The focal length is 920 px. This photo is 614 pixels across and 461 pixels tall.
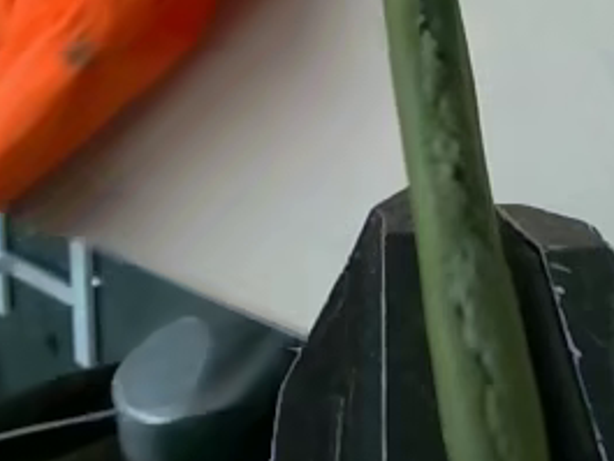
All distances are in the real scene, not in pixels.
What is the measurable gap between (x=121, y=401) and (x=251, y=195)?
0.31 m

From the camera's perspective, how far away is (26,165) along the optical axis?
227 millimetres

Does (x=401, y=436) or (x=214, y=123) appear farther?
(x=214, y=123)

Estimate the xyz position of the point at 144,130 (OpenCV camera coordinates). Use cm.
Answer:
(-4.2, -2.6, 24.7)

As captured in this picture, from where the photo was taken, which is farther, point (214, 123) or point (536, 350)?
point (214, 123)

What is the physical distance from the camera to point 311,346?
70 mm

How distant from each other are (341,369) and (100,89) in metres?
0.15

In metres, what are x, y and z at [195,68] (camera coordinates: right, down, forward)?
(-0.026, -0.039, 0.225)

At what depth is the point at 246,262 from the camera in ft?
0.74

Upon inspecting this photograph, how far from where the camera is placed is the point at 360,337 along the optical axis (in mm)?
68

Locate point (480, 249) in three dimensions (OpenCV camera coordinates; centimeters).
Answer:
(1.2, 0.1, 6.3)

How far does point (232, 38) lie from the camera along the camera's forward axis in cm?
21.3

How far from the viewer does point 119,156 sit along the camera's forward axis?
0.849 ft

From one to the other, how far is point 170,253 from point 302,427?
0.19 metres

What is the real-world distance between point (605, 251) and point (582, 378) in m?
0.01

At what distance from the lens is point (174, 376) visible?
1.660 feet

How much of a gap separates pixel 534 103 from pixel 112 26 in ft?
0.27

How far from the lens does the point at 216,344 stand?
51.7cm

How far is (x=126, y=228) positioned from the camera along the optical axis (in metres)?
0.26
